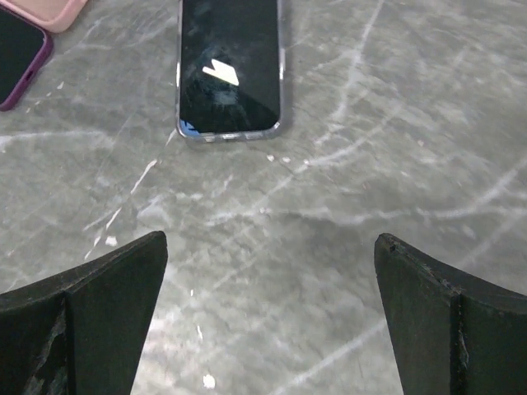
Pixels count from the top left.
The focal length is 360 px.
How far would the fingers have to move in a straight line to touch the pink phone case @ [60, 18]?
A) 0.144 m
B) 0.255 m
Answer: B
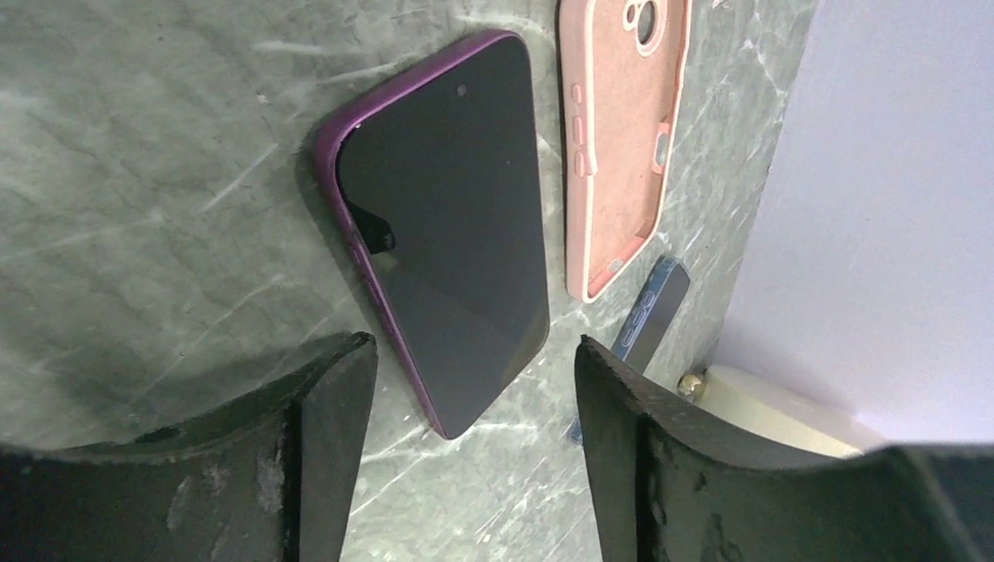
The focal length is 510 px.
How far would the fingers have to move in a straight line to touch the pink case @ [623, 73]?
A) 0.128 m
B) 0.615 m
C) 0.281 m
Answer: A
